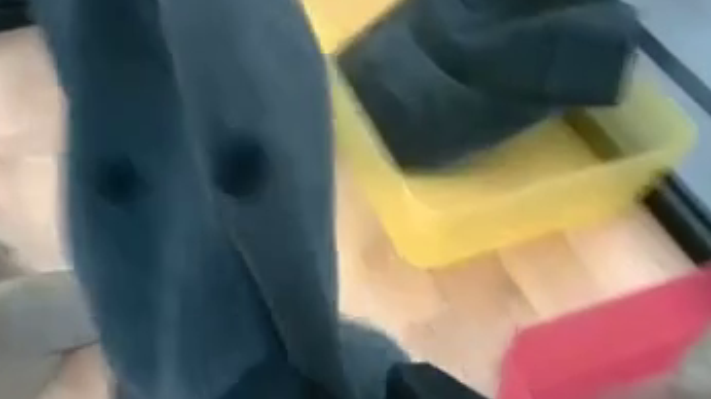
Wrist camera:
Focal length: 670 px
Question: Right or left: which direction should I push the yellow bin at 562,198 to widen its gap from the photo's centre line?
Answer: Right

Question: Would it be wrong to say the part of the yellow bin at 562,198 is in the right half of the picture?
Answer: No

